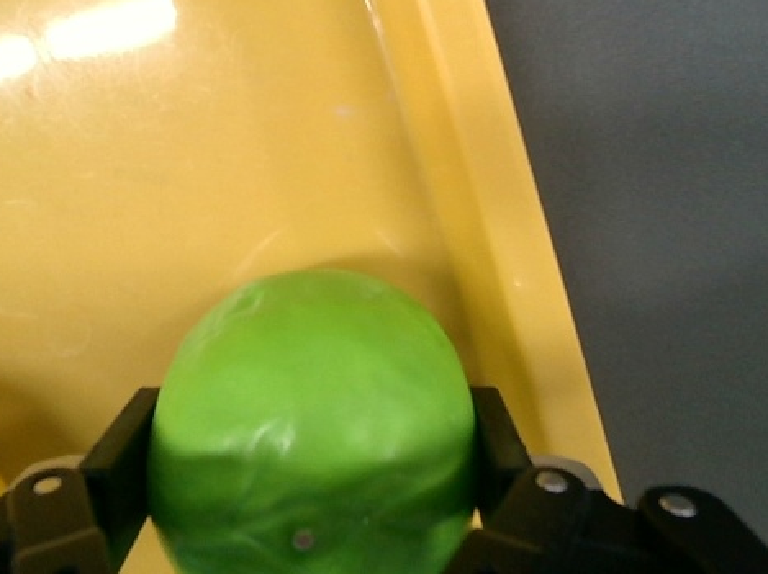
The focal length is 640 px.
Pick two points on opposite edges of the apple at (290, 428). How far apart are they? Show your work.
True size ≈ 6.3 cm
Opposite edges: (153, 428), (474, 428)
Size in the image = 474 − 153 = 321 px
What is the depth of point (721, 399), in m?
0.187
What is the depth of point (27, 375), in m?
0.181
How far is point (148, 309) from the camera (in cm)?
17.8
